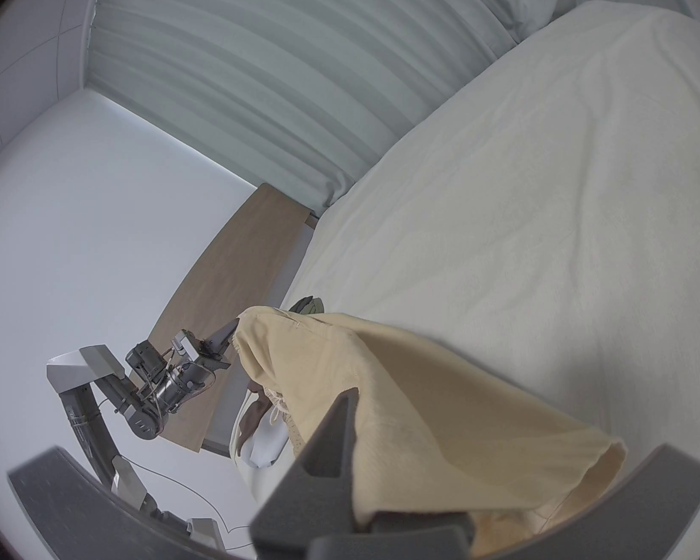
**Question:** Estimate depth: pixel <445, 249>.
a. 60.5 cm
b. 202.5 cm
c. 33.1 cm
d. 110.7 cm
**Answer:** c. 33.1 cm

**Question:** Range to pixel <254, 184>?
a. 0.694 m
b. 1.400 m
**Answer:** b. 1.400 m

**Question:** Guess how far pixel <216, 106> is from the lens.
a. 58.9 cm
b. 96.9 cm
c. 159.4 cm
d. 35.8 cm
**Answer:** b. 96.9 cm

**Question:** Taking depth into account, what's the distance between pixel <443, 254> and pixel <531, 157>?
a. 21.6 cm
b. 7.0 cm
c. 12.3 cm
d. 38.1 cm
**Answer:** a. 21.6 cm

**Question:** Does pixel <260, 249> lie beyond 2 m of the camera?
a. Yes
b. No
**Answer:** b. No

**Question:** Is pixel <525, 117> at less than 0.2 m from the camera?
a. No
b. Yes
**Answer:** a. No

